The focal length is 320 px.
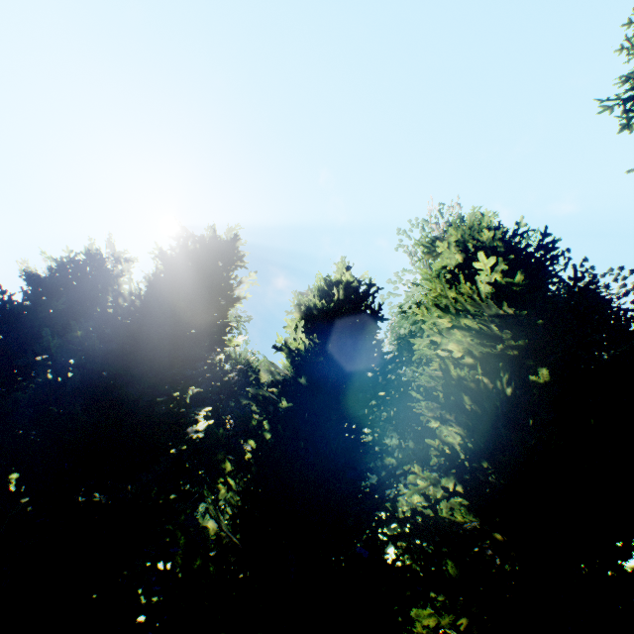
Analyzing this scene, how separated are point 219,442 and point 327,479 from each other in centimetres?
265

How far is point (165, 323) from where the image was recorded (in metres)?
9.29

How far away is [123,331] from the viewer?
7.52 m

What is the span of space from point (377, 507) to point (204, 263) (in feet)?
28.8

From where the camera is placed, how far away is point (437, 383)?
8.77 m

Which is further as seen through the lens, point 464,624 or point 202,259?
point 202,259

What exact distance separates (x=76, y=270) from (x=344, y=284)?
30.3ft

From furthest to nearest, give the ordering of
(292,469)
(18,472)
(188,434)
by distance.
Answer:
(188,434)
(18,472)
(292,469)

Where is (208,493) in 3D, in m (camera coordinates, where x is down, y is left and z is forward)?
(3.57, 2.19, 6.40)

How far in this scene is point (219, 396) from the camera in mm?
27469

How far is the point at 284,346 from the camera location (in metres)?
8.12

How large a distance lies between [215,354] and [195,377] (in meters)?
2.64

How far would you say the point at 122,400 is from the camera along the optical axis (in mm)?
6840

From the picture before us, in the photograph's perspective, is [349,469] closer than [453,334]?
Yes

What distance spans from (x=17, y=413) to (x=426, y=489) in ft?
31.9

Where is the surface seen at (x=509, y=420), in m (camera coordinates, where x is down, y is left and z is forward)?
(2.49, -4.64, 7.64)

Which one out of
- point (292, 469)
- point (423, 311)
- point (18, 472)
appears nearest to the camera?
point (292, 469)

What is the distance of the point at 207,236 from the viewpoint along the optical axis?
40.5ft

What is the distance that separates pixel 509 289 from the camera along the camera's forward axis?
8.82 meters

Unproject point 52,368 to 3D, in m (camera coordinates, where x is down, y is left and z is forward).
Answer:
(1.13, 5.84, 7.01)

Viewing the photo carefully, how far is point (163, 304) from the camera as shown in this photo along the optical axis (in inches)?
359

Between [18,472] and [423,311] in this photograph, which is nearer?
[18,472]

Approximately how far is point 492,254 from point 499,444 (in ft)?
20.0
